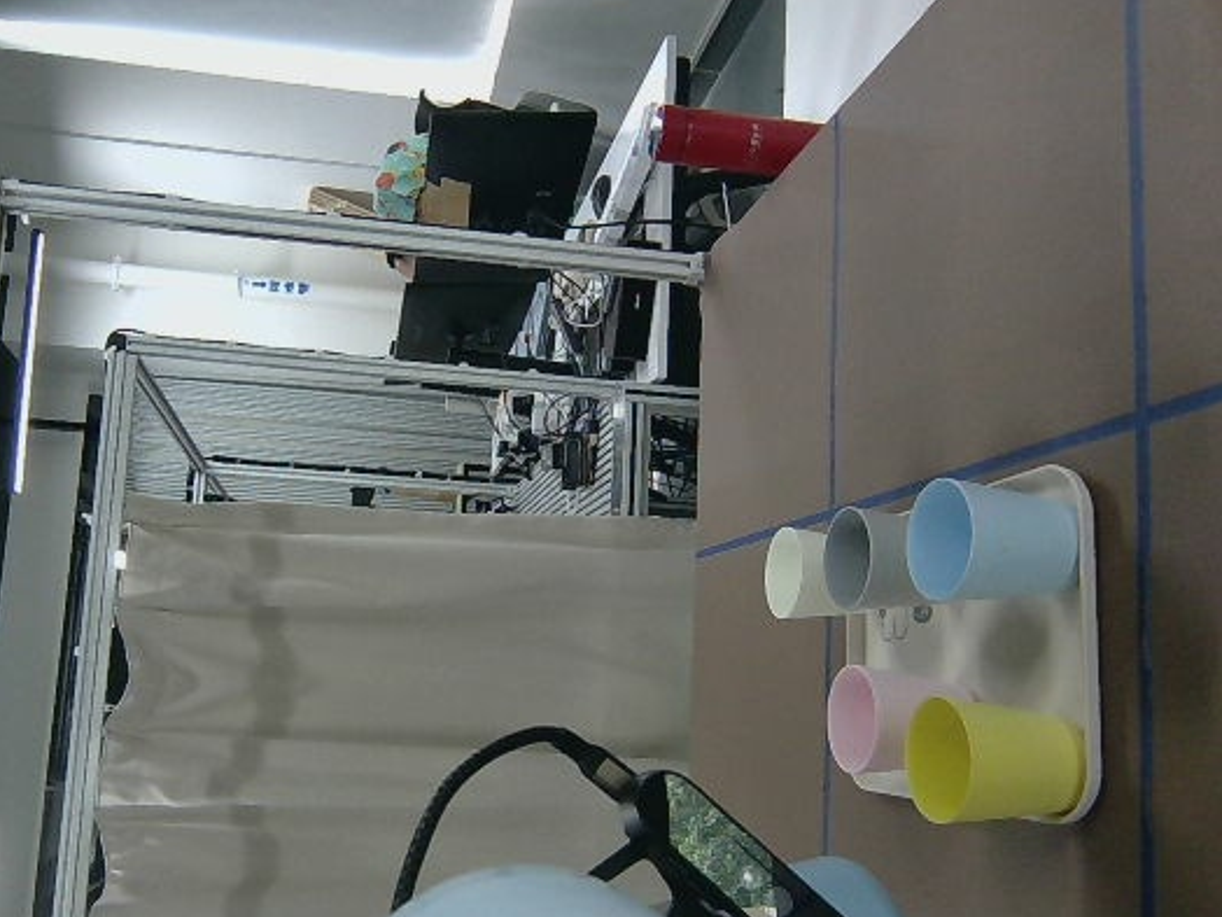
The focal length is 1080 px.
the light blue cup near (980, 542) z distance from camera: 25 inches
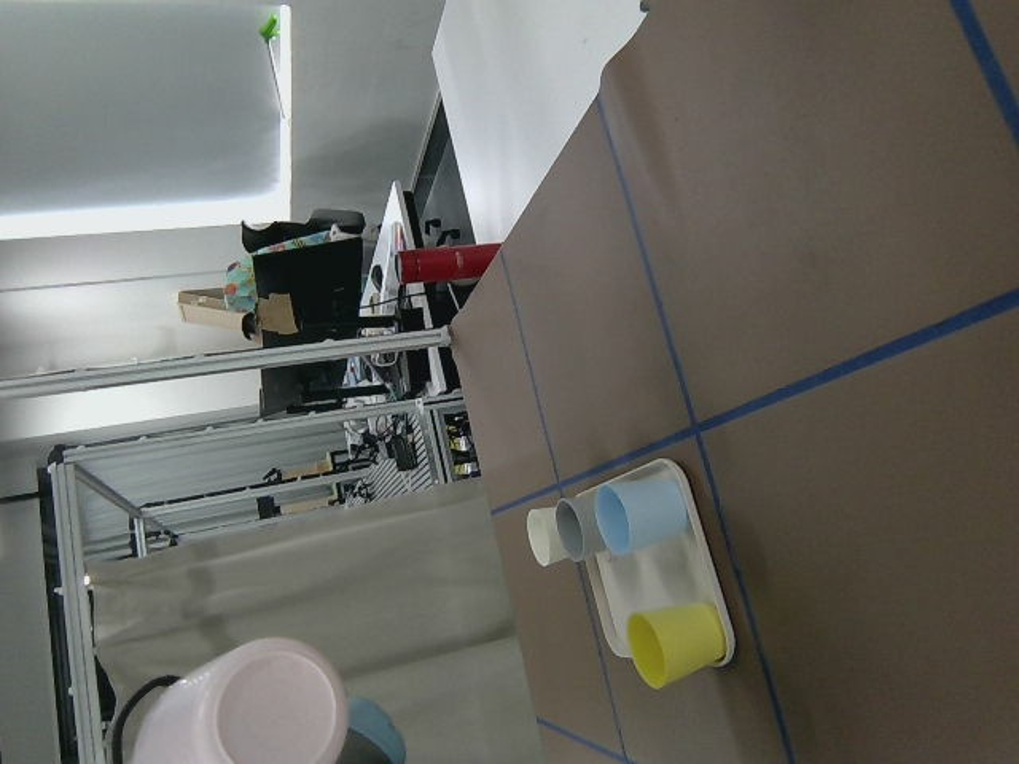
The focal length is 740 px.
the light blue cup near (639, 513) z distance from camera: 29 inches
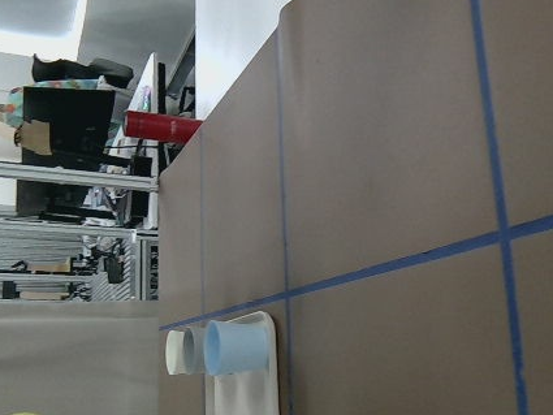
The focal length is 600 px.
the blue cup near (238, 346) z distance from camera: 32 inches
